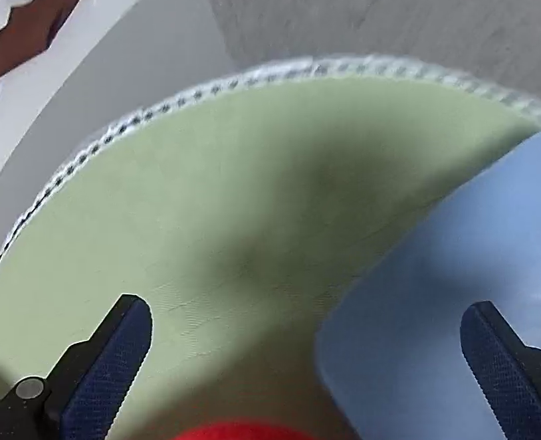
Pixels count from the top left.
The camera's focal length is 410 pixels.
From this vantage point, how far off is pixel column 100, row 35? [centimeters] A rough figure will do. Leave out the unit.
51
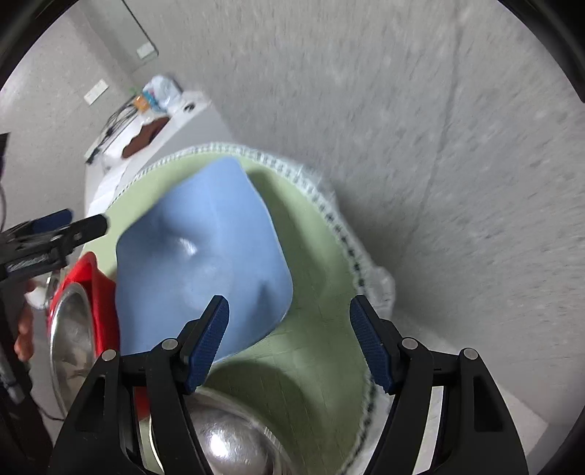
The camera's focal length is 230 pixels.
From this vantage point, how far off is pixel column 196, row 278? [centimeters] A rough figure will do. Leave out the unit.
21
